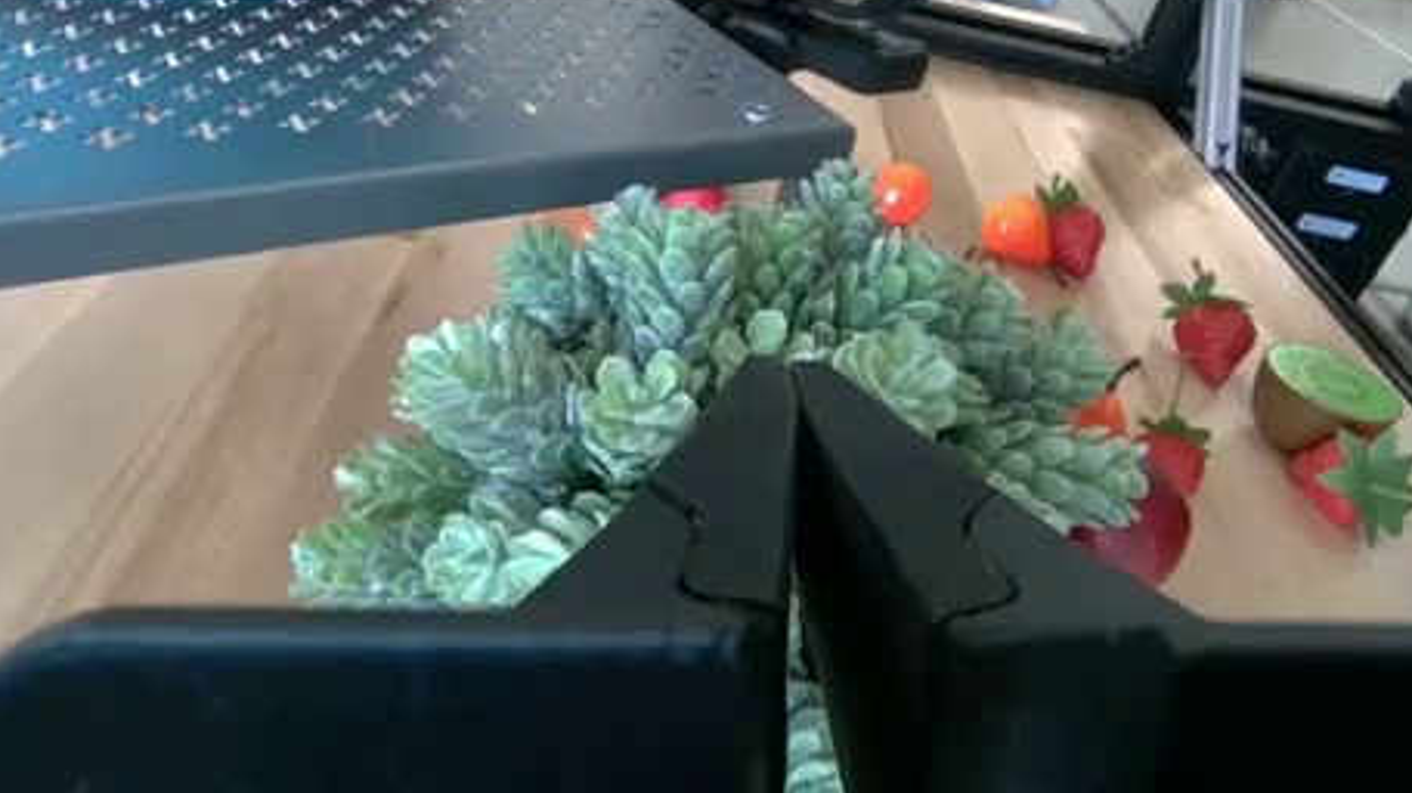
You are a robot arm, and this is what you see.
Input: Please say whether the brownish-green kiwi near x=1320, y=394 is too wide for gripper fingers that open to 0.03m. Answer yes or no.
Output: yes
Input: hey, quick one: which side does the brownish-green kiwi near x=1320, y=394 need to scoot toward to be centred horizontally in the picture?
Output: left
